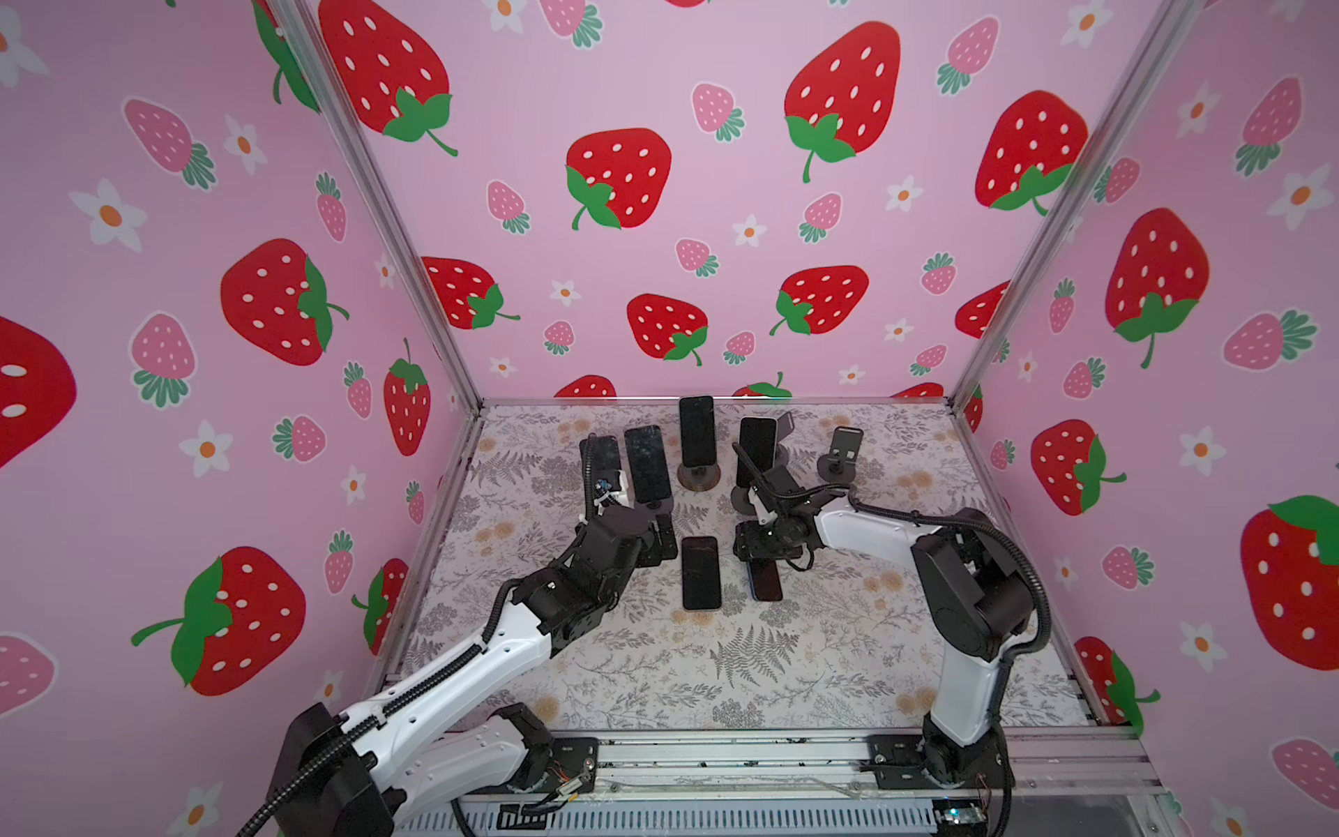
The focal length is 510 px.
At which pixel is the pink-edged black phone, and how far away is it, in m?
(701, 579), 0.936 m
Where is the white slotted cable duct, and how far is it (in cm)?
(914, 819), 71.7 cm
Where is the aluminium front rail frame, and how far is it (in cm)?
(851, 764), 77.0 cm
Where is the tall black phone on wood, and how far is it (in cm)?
(698, 437), 100.8 cm
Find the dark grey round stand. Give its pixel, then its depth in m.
(838, 465), 1.095 m
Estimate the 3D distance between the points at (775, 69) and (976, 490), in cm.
87.5
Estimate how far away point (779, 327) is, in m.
1.12
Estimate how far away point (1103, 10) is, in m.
0.71
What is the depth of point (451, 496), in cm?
109.4
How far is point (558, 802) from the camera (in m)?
0.71
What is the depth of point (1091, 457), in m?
0.86
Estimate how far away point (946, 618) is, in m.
0.53
